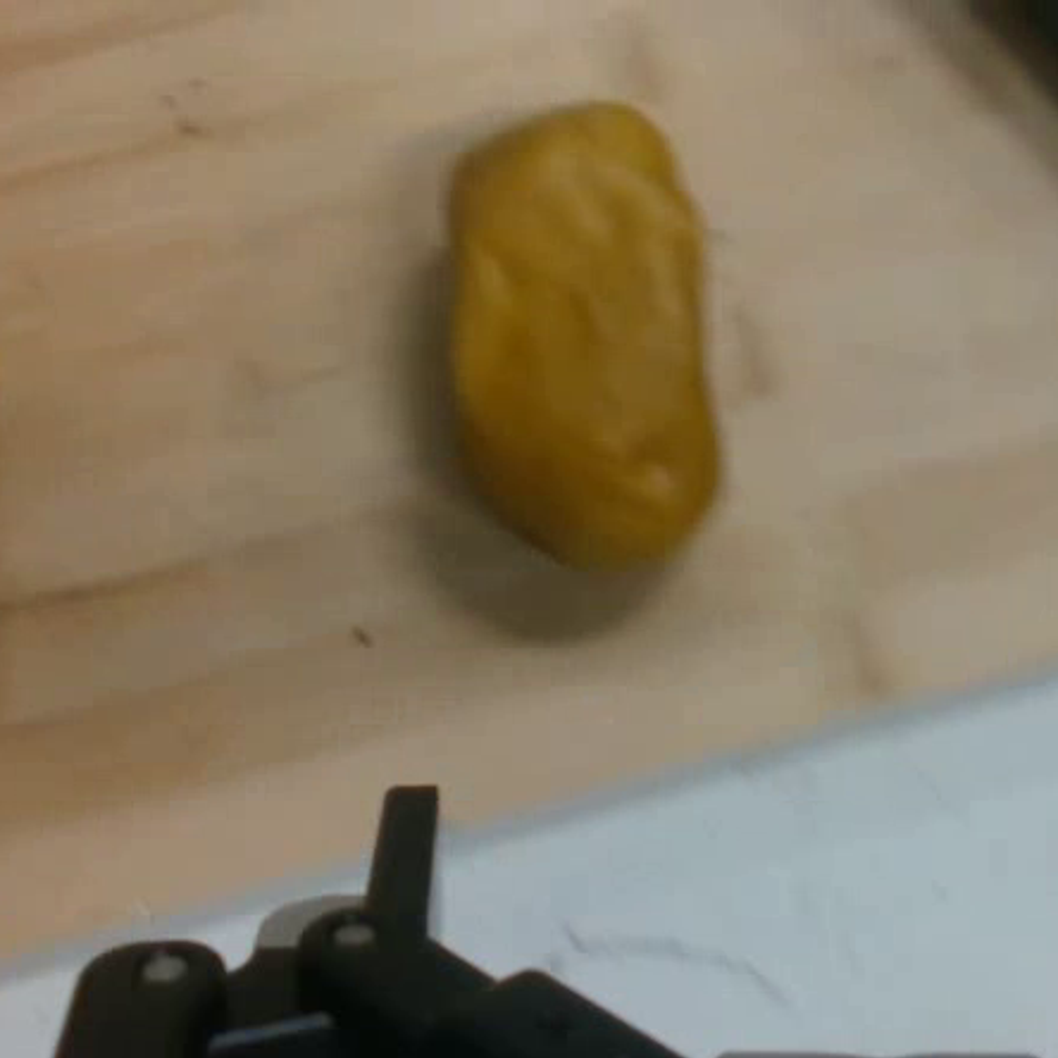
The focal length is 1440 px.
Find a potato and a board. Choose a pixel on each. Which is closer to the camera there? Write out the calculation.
Potato: at (584, 406), depth ≈ 27.7 cm
Board: at (244, 613), depth ≈ 31.0 cm
Comparison: 27.7 < 31.0
Closer to the camera: potato
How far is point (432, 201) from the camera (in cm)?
32.6
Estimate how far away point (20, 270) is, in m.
0.33
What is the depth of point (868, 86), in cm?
32.7
